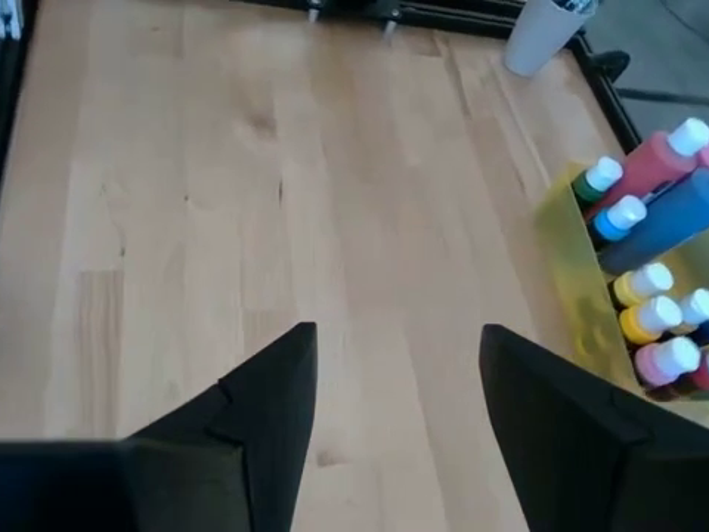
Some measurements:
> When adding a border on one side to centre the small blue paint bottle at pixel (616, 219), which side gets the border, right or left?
Right
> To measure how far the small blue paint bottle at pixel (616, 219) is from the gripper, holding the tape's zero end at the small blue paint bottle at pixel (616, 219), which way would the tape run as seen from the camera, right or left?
Left
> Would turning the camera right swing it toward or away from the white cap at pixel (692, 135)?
Toward
